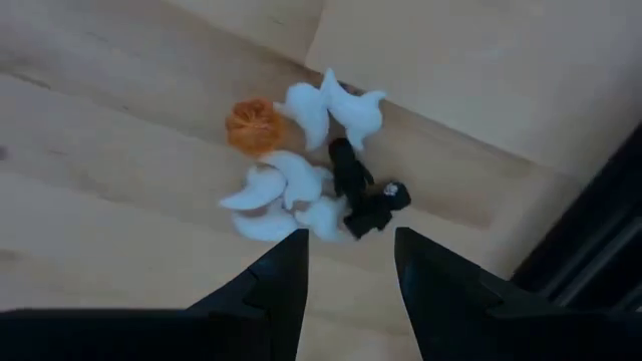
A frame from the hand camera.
Estimate the left/right move needed to align the gripper with the tiny black figure-shaped trinket at pixel (371, 216). [centimeters] No need to be exact.
Answer:
1 to the right
Work out how far the gripper fingertips are from the small white ghost at pixel (355, 110). [centimeters] No need to be exact. Leave out the unit.
Answer:
5
The tiny black figure-shaped trinket at pixel (371, 216): still ahead of the fingertips after they advance 2 centimetres in the direction they face?
Answer:
Yes
